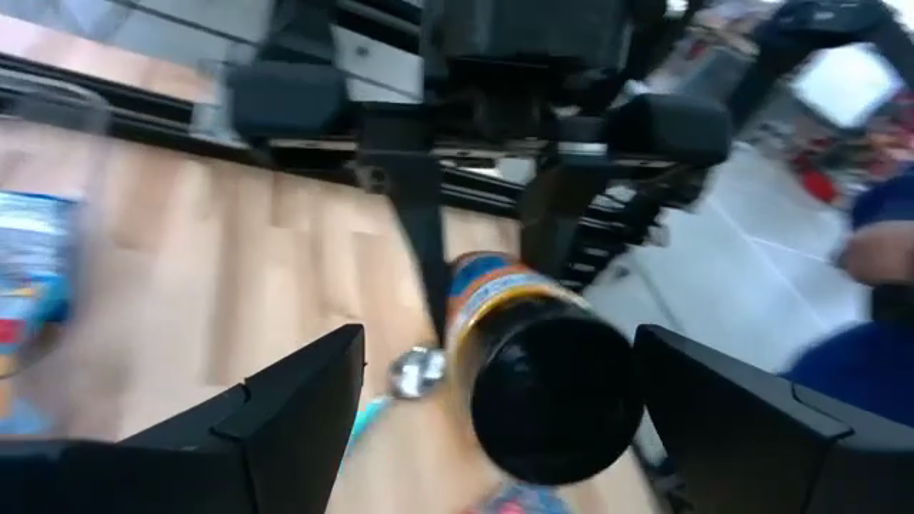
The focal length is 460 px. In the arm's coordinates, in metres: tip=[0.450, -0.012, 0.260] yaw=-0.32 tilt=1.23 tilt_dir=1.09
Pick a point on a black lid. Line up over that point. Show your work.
Black lid: pixel (550, 393)
Spot straight below the gripper: (503, 342)
Error right in the picture ≈ 0.012 m
Error up in the picture ≈ -0.011 m
Picture right, in the arm's axes = (cos(yaw), sin(yaw)) = (cos(-0.32), sin(-0.32)) = (0.949, -0.315)
Picture up, in the arm's axes = (-sin(yaw), cos(yaw)) = (0.315, 0.949)
Move = error right * picture right + error up * picture up = 0.012 * (0.949, -0.315) + (-0.011) * (0.315, 0.949) = (0.008, -0.014) m
New position = tip + move = (0.450, -0.012) + (0.008, -0.014) = (0.458, -0.026) m
Distance to move = sqrt(0.008^2 + (-0.014)^2) = 0.016 m
Lined up to begin with (within 0.02 m)? 0.016 < 0.02, so yes
